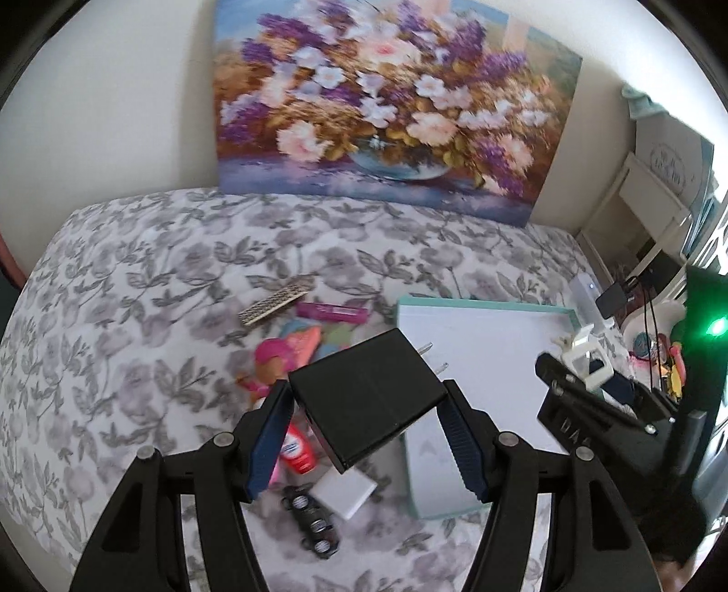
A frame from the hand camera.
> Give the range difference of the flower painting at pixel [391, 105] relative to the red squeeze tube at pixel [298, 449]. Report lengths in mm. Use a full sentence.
Measured from the camera, the flower painting at pixel [391, 105] sits behind the red squeeze tube at pixel [298, 449] by 118 mm.
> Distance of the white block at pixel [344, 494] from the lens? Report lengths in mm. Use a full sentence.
The depth of the white block at pixel [344, 494] is 199 mm.
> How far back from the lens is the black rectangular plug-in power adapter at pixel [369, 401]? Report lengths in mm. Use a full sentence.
From where the picture was taken, the black rectangular plug-in power adapter at pixel [369, 401] is about 99 mm away.
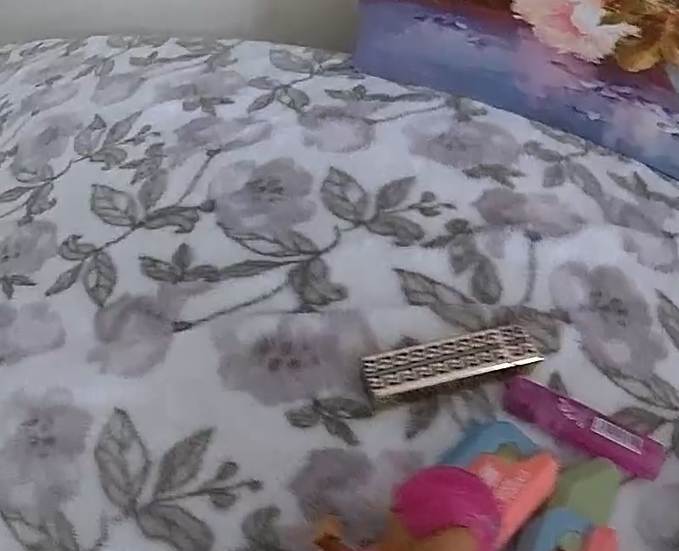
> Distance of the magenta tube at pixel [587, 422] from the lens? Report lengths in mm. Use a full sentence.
The depth of the magenta tube at pixel [587, 422] is 215 mm.
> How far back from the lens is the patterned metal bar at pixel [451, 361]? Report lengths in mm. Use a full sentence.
From where the picture was taken, the patterned metal bar at pixel [451, 361] is about 231 mm away.
